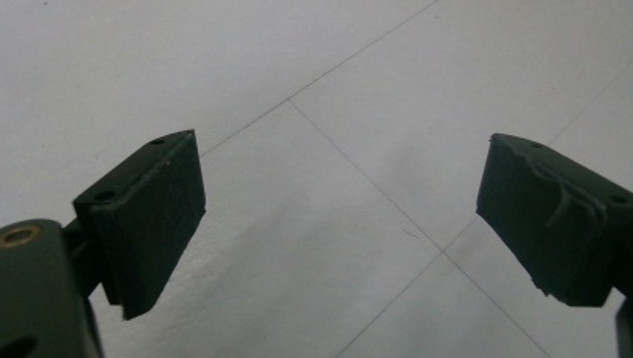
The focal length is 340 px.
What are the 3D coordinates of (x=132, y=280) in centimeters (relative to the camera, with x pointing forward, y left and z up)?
(6.7, 3.7, -2.0)

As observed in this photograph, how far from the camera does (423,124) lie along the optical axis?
0.489 ft

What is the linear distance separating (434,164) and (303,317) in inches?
3.13

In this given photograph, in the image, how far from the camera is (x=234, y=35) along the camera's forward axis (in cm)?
17.2

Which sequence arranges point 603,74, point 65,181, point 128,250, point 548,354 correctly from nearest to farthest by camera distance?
point 128,250, point 548,354, point 65,181, point 603,74

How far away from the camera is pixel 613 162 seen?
142 millimetres

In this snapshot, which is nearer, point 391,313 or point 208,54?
point 391,313

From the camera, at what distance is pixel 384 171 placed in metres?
0.14

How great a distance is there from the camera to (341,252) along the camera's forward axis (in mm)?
125

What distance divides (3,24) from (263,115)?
145 millimetres

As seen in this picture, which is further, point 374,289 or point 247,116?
point 247,116

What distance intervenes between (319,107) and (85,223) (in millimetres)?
108

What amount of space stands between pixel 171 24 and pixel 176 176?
0.13m

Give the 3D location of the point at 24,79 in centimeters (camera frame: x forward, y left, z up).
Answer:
(15.9, 13.6, 4.6)

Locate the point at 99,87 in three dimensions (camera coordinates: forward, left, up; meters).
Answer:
(0.158, 0.100, 0.042)

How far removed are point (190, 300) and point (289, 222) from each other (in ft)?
0.14

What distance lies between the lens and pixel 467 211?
132mm

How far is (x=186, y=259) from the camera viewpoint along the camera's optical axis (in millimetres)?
124

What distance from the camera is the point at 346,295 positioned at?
119mm

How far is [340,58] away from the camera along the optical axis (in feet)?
0.54

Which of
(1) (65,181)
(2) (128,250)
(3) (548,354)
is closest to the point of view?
(2) (128,250)

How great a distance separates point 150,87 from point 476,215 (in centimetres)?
15.3

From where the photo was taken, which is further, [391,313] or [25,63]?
[25,63]
